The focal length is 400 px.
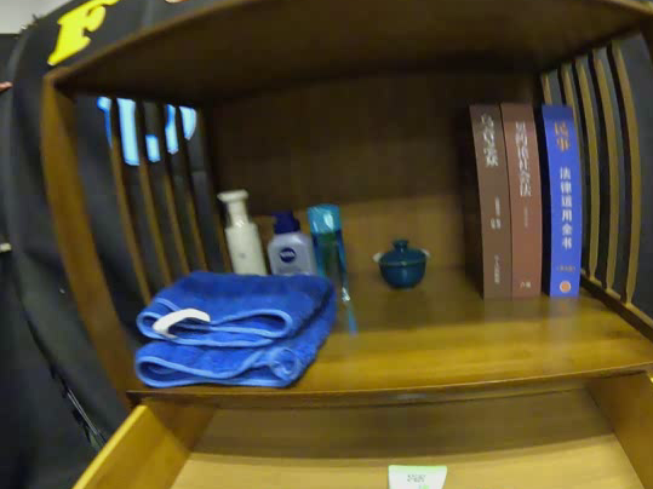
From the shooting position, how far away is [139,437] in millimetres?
318

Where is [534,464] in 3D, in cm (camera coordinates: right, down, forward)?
(19.9, 23.2, 28.3)

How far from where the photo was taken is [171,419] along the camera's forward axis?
0.37 m

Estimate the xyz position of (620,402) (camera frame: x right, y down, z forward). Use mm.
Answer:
(301, 167, 292)

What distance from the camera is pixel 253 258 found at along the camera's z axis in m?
0.54

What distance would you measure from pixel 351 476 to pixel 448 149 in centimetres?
52.2

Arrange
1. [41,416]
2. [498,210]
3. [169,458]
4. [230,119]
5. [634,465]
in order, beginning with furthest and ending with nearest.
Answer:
[41,416] → [230,119] → [498,210] → [169,458] → [634,465]

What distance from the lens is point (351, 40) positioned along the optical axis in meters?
0.41

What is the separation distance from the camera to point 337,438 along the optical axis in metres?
0.38

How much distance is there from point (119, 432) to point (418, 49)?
0.60m

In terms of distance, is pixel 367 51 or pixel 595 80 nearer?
pixel 595 80

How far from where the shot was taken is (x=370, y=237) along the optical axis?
62.8 cm

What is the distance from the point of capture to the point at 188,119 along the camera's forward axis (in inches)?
23.69

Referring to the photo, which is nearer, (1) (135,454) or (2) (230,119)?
(1) (135,454)

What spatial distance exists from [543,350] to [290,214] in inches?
14.58

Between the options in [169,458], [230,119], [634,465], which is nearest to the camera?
[634,465]

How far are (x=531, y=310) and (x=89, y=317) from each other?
468 mm

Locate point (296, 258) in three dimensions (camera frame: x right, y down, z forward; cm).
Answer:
(-4.2, 2.1, 54.5)

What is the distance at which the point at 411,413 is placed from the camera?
0.40m

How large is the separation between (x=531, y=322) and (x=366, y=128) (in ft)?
1.32

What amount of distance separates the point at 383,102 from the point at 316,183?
18.0cm

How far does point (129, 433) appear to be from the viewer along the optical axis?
0.31 metres

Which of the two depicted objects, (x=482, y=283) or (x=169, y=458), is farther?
(x=482, y=283)
